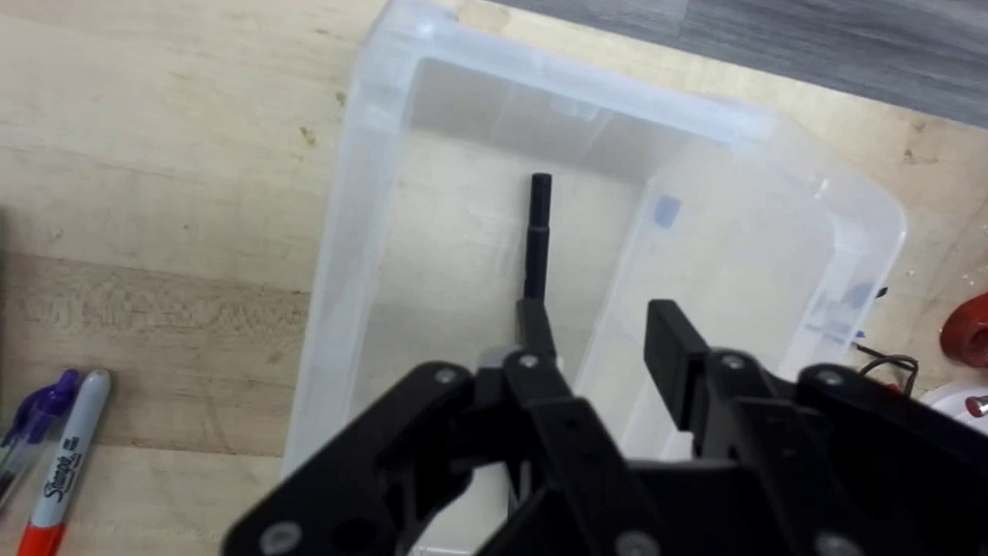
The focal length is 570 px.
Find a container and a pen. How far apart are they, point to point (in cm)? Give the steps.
Container: at (715, 217), depth ≈ 26.9 cm
Pen: at (46, 526), depth ≈ 26.6 cm
Difference across the image ≈ 34.7 cm
Depth difference = 26.9 − 26.6 = 0.3 cm
Straight-line distance = √(difference across the image² + depth difference²) = √(34.7² + 0.3²) = 34.7 cm
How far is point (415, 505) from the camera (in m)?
0.105
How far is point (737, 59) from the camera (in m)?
0.725
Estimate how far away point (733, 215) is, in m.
0.255
